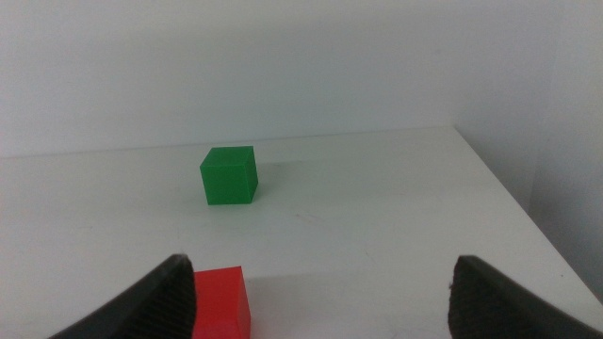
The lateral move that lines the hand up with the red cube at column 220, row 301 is 57 mm to the left.
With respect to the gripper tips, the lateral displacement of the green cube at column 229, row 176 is 86 mm to the left.
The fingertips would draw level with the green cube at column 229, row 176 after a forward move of 337 mm.
